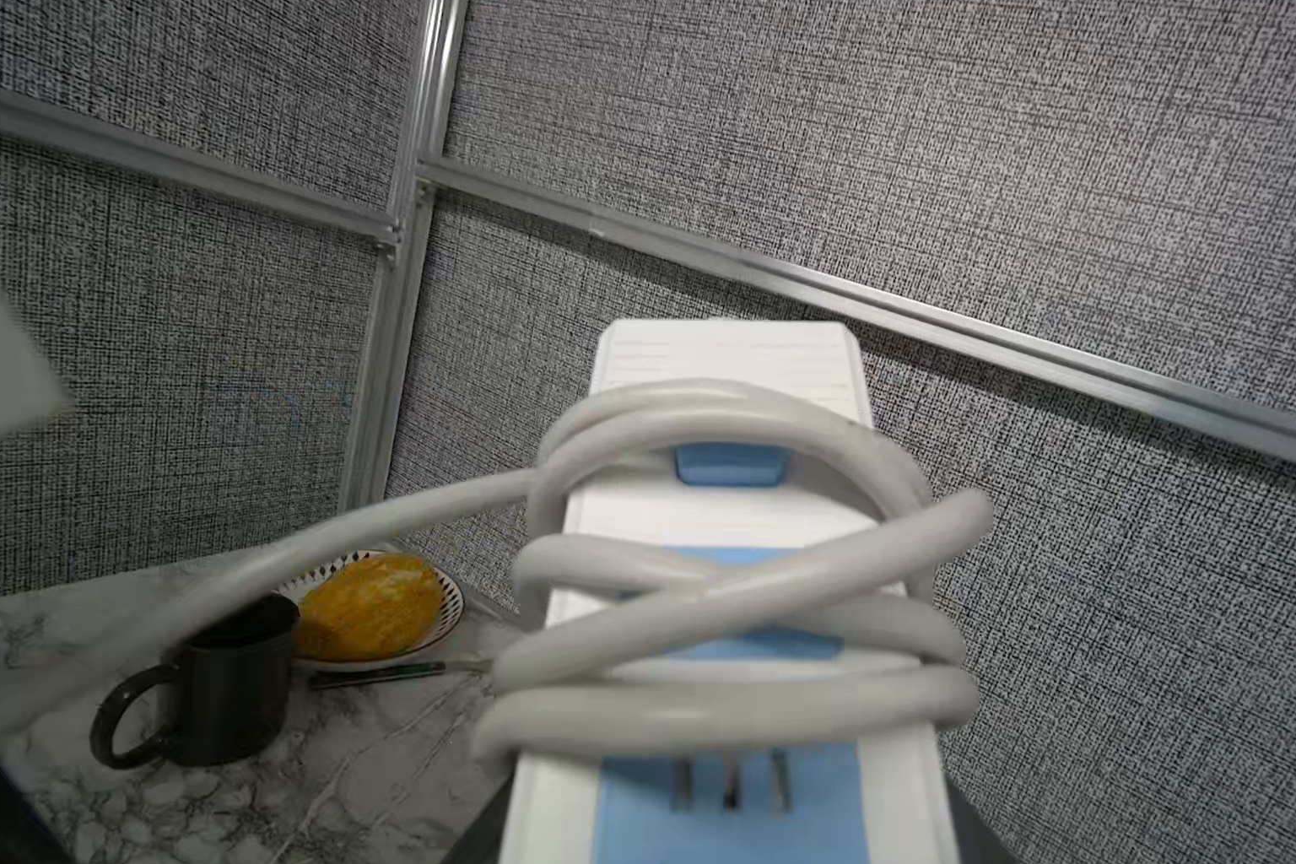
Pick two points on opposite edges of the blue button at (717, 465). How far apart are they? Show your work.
Real size ≈ 1.8 cm
Endpoints: (673, 464), (788, 467)
Size in the image = √((788 − 673)² + (467 − 464)²) = 115 px
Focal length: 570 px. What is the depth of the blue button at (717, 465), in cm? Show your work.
Depth = focal length × real size / size in the image = 570 × 1.8 / 115 = 8.9 cm
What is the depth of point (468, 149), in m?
0.747
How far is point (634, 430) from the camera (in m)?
0.087
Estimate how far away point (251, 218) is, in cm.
63.6
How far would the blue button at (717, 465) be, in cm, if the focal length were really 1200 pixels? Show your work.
Depth = focal length × real size / size in the image = 1200 × 1.8 / 115 = 18.8 cm
